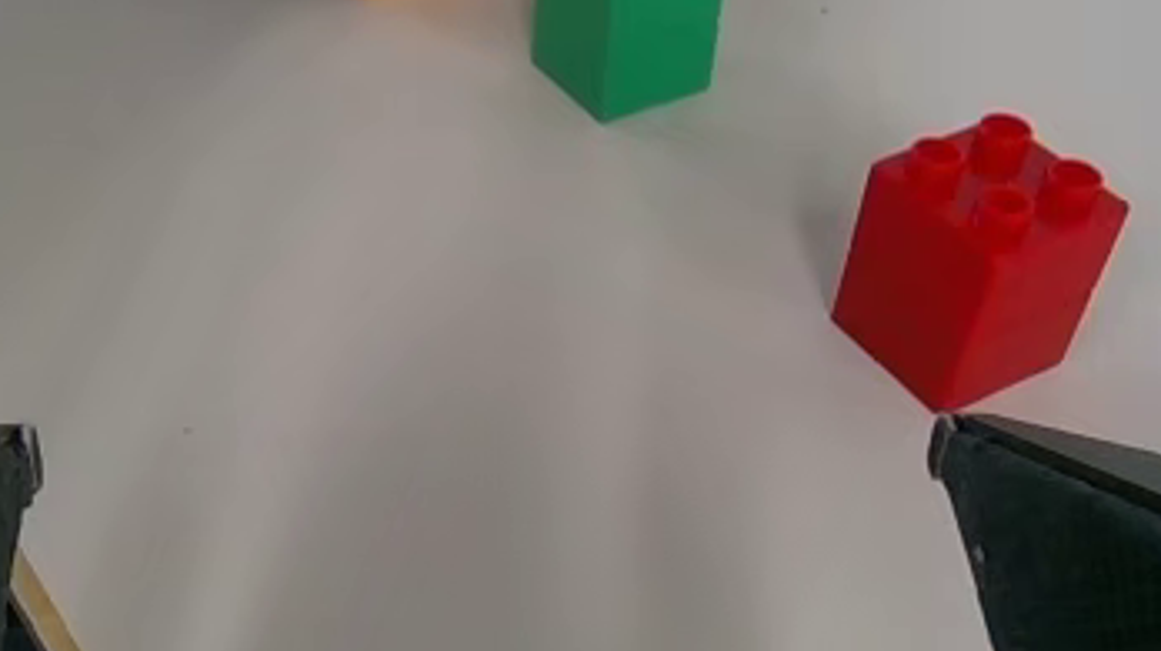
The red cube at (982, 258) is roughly 1.7 inches across.
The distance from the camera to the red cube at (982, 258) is 8.6 inches.
